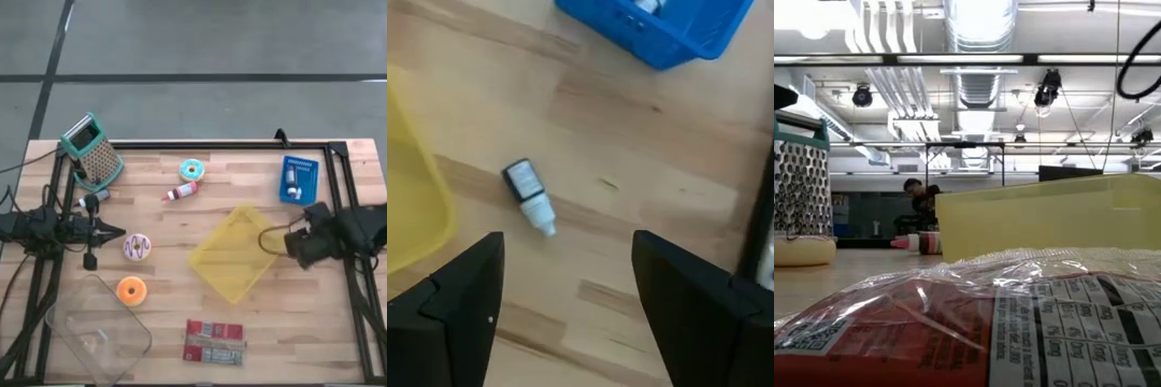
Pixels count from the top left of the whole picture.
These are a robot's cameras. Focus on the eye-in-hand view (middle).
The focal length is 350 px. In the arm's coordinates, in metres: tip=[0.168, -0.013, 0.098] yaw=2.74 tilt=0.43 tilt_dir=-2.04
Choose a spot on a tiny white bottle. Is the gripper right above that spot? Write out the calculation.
Tiny white bottle: at (527, 196)
Going straight down, the gripper lands at: (553, 235)
Error right in the picture ~ -0.017 m
Error up in the picture ~ 0.024 m
Picture right, in the arm's axes = (cos(yaw), sin(yaw)) = (cos(2.74), sin(2.74)) = (-0.920, 0.391)
Picture up, in the arm's axes = (-sin(yaw), cos(yaw)) = (-0.391, -0.920)
Move = error right * picture right + error up * picture up = -0.017 * (-0.920, 0.391) + 0.024 * (-0.391, -0.920) = (0.006, -0.029) m
New position = tip + move = (0.168, -0.013) + (0.006, -0.029) = (0.174, -0.042) m
Distance to move = sqrt(0.006**2 + (-0.029)**2) = 0.030 m
Lined up (within 0.02 m)? 0.030 >= 0.02, so no
